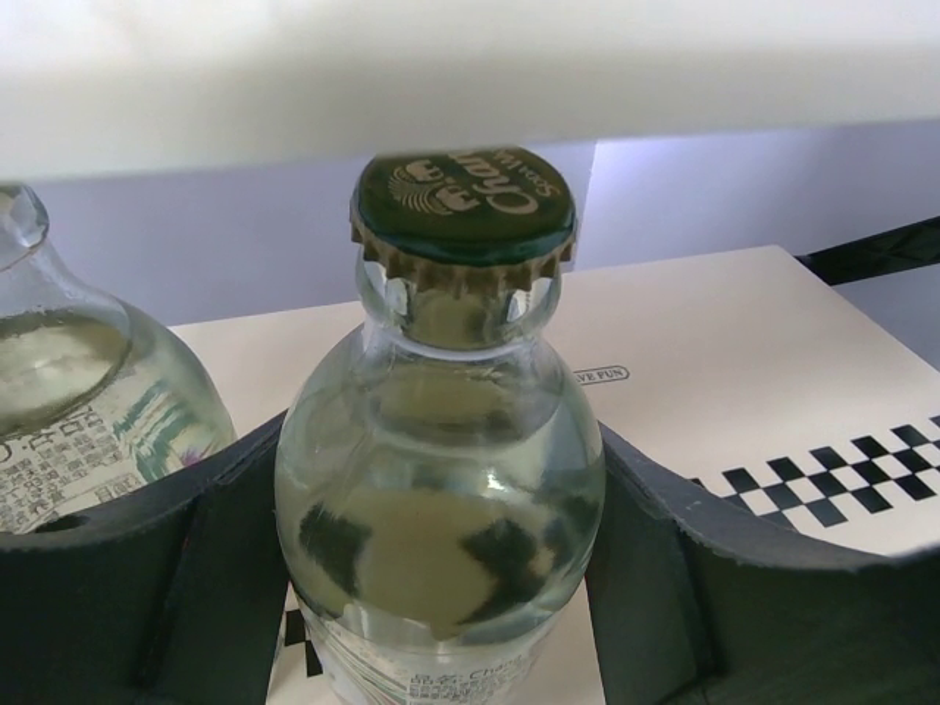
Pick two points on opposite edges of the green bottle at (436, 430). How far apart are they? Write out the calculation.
Real size ≈ 6.2 cm
Edges: (281, 442), (594, 419)
Size in the image = √((594 - 281)² + (442 - 419)²) = 314 px
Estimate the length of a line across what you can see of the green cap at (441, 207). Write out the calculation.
Real size ≈ 3.1 cm
Edges: (353, 207), (575, 207)
Size in the image = 575 - 353 = 222 px
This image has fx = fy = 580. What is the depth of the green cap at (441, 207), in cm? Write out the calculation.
Distance from the camera = focal length · real size / size in the image = 580 · 3.1 / 222 = 8.1 cm
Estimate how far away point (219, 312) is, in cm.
44.5
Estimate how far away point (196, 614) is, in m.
0.081
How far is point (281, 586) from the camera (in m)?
0.118
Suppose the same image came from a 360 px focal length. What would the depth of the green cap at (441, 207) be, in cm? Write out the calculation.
Distance from the camera = focal length · real size / size in the image = 360 · 3.1 / 222 = 5.0 cm
